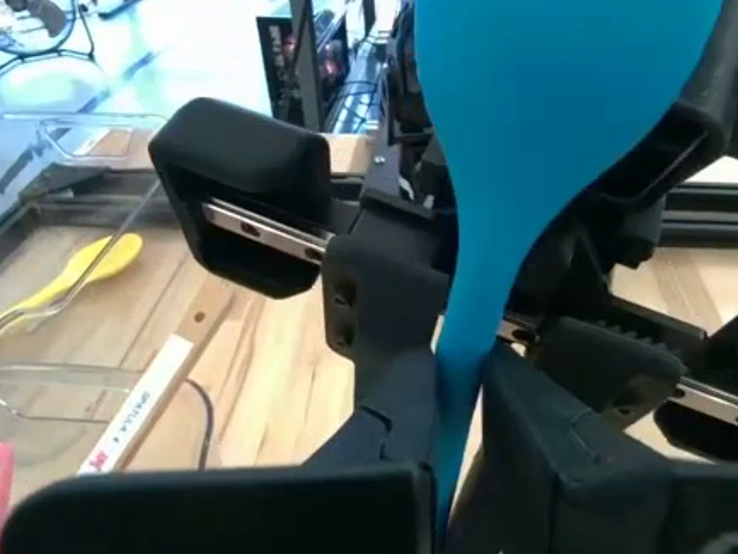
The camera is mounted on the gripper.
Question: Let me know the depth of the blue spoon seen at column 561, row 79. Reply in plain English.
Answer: 7.6 centimeters from the camera.

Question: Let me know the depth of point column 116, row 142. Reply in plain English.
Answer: 60.6 centimeters from the camera.

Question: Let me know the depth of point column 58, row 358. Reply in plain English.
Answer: 39.4 centimeters from the camera.

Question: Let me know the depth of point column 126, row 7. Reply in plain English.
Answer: 360.4 centimeters from the camera.

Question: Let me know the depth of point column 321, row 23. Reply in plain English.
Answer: 211.3 centimeters from the camera.

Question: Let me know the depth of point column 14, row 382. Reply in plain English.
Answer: 37.9 centimeters from the camera.

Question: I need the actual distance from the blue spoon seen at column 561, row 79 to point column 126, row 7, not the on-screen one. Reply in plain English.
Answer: Approximately 421.3 centimeters.

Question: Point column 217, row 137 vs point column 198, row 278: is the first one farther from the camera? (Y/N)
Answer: N

